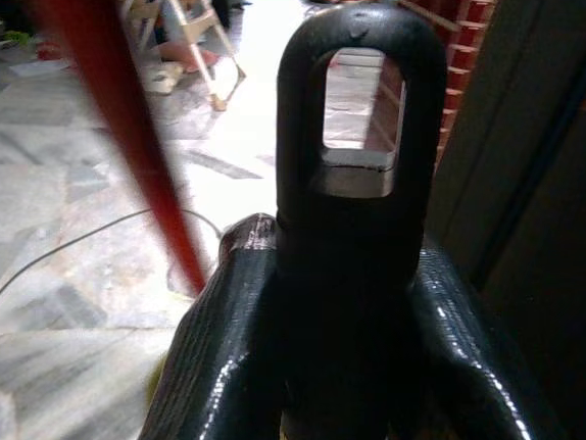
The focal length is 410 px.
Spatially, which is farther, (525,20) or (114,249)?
(114,249)

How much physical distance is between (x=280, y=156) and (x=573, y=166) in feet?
1.386

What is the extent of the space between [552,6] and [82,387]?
969 millimetres

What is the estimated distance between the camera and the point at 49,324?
0.954m

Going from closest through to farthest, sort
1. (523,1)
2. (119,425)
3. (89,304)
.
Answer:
1. (523,1)
2. (119,425)
3. (89,304)

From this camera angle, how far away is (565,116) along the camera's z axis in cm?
37.0

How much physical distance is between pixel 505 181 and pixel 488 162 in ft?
0.090

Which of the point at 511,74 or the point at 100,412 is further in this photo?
the point at 100,412

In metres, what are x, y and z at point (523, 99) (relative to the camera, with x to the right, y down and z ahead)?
(0.209, -0.109, 0.375)

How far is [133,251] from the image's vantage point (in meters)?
1.157

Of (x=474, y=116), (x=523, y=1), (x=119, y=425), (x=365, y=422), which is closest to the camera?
(x=365, y=422)

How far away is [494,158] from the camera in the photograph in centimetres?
41.6

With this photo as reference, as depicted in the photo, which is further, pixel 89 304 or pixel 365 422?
pixel 89 304

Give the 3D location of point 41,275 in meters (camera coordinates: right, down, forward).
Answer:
(-0.648, 0.141, 1.060)

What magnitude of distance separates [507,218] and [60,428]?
33.46 inches

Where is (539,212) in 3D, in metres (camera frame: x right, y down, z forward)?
(0.253, -0.008, 0.429)

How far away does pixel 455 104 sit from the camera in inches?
15.65

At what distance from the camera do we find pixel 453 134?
41.7 centimetres

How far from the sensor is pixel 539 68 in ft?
1.167

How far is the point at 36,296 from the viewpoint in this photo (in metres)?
1.008

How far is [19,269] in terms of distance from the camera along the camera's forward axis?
1072mm

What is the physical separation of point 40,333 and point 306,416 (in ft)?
3.455

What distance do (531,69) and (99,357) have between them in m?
0.935
